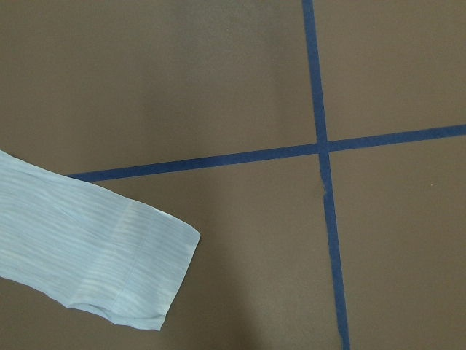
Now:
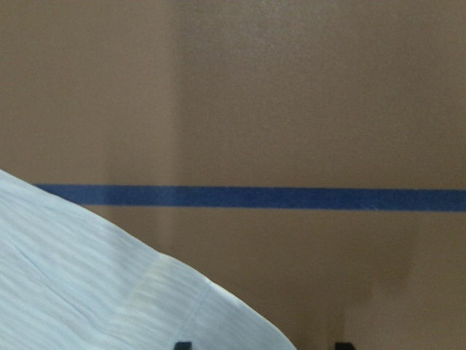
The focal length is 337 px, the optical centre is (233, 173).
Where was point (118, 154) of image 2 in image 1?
[104, 154]
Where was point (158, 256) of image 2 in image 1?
[130, 201]
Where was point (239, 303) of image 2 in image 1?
[172, 217]
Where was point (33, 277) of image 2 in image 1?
[69, 221]
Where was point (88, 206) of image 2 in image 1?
[93, 182]
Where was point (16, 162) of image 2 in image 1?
[54, 165]
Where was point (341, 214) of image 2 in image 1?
[213, 168]
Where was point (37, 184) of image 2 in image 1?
[66, 175]
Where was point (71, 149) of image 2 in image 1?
[81, 155]
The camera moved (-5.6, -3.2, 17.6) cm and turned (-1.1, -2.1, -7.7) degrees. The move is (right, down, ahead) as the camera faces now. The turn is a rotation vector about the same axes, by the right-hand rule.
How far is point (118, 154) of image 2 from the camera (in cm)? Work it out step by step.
Same point in image 1: (104, 154)
Lens distortion: small
Without the rotation = (104, 154) rotated by (1.1, 2.1, 7.7) degrees = (122, 132)
Parallax in y = 132 - 154 = -22 px
Pixels from centre = 132 - 173 = -41 px
Depth = (focal length * move down - pixels from centre * move ahead) / parallax = (337 * (-3.2) - (-41) * 17.6) / (-22) = (-1078.4 - (-721.6)) / (-22) = -356.8 / (-22) = 16.2 cm
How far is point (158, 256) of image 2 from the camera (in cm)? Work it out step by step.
Same point in image 1: (130, 201)
Lens distortion: small
Without the rotation = (130, 201) rotated by (1.1, 2.1, 7.7) degrees = (141, 181)
Parallax in y = 181 - 256 = -75 px
Pixels from centre = 181 - 173 = 8 px
Depth = (focal length * move down - pixels from centre * move ahead) / parallax = (337 * (-3.2) - 8 * 17.6) / (-75) = (-1078.4 - 140.8) / (-75) = -1219.2 / (-75) = 16.3 cm
